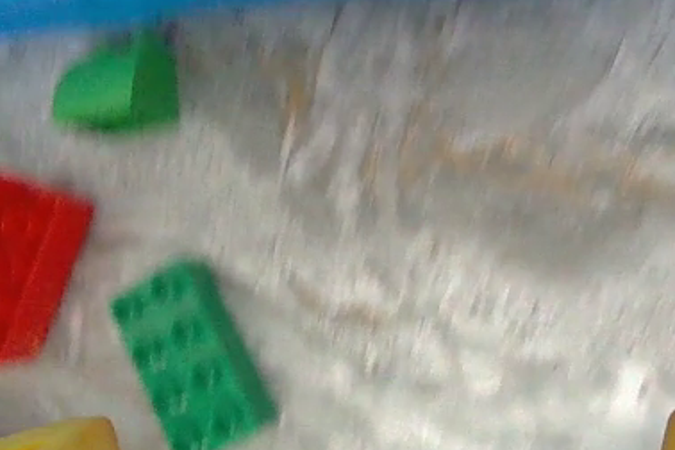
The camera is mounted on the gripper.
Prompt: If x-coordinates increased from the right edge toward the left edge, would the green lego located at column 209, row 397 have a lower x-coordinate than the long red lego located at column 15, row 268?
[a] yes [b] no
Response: a

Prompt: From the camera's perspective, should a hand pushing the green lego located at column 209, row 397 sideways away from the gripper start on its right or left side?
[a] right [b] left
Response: a

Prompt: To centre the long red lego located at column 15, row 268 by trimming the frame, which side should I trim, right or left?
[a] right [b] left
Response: a

